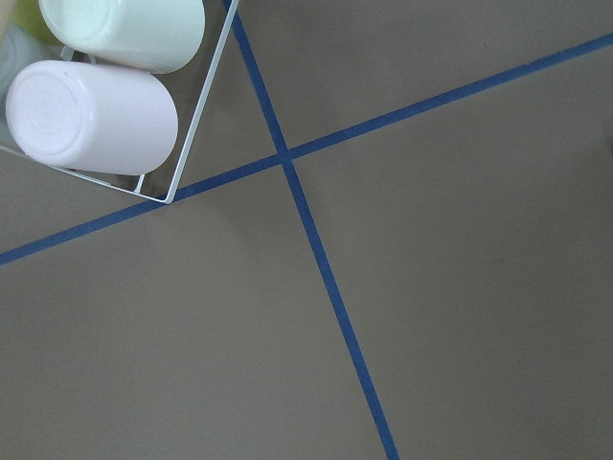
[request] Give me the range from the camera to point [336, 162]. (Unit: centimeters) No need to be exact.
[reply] Maybe 40 cm.
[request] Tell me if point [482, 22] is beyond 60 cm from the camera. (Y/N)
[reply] N
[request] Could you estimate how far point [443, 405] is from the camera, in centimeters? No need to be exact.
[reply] Approximately 39 cm.
